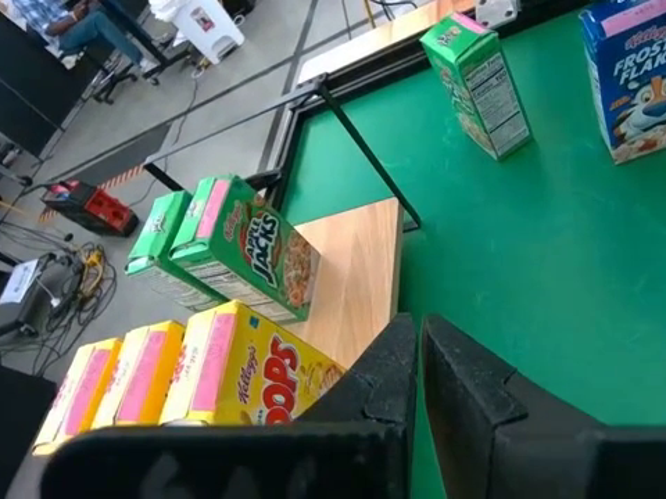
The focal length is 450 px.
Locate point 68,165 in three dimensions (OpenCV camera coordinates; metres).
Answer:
(-2.418, -0.773, 4.373)

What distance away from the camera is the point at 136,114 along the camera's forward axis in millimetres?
4150

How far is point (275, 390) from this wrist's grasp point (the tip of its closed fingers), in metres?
0.177

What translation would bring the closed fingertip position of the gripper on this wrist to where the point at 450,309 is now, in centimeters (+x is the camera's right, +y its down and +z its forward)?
(7.8, 3.1, 26.4)

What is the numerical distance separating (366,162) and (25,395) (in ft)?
7.629

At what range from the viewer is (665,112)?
31.1cm

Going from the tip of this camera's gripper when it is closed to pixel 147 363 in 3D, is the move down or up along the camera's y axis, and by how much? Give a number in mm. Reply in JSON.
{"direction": "down", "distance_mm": 48}

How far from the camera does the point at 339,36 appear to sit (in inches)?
111.31

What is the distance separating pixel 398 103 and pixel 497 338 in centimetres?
35.8

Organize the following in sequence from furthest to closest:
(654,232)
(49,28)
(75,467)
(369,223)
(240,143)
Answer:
(49,28) → (240,143) → (369,223) → (654,232) → (75,467)

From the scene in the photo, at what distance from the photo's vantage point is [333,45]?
281.3 cm

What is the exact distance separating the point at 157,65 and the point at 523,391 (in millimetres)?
4951

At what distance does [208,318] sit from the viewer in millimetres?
263

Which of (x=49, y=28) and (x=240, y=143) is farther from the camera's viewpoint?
(x=49, y=28)

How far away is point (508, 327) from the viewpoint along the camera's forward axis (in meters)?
0.334

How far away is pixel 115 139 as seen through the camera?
4054 mm

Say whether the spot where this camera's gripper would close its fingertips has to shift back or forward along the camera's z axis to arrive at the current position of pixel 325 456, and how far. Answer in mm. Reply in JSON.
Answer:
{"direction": "back", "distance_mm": 72}

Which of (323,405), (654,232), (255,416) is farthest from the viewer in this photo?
(654,232)

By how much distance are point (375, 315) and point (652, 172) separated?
0.817 ft

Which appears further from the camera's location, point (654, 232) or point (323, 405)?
point (654, 232)

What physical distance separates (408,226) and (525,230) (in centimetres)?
11.6

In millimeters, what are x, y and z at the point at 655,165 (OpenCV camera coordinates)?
(258, -68, 335)

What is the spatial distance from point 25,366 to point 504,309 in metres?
3.034

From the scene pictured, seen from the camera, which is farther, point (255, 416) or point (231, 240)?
point (231, 240)

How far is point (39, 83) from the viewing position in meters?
5.046

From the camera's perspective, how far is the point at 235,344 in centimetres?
25.1

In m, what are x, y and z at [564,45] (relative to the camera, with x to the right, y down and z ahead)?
(0.253, -0.224, 0.468)
